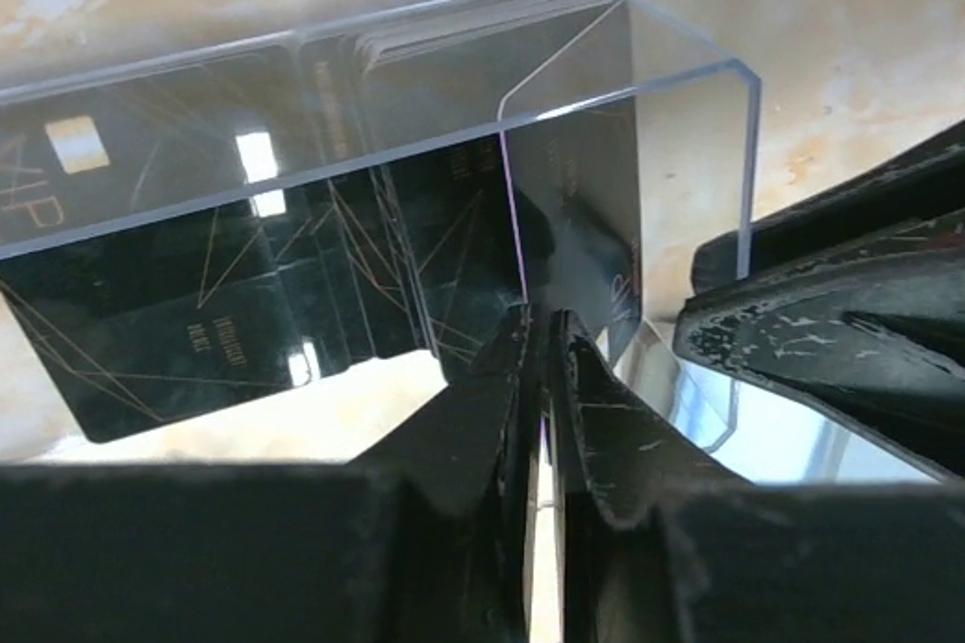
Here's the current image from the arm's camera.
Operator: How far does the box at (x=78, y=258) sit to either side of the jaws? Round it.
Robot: Left by 10 cm.
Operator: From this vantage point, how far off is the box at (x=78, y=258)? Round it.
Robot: About 17 cm.
